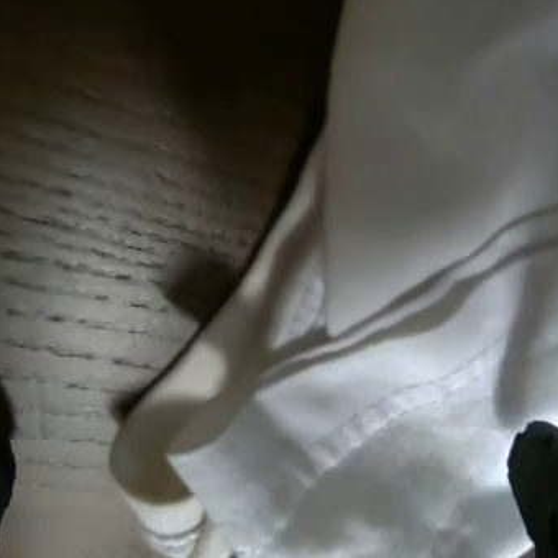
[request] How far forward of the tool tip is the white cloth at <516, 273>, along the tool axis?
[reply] 1 centimeter
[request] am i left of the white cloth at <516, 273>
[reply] yes
